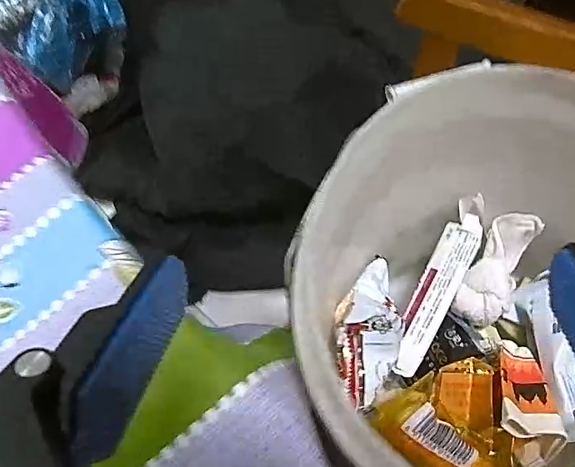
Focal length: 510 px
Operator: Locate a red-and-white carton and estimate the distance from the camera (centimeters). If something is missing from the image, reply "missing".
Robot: (x=444, y=291), 35.7 cm
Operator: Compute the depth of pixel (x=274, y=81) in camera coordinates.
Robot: 79.3 cm
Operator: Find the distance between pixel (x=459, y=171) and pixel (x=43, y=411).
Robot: 30.6 cm
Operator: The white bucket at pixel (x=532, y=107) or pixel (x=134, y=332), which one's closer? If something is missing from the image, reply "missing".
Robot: Pixel (x=134, y=332)
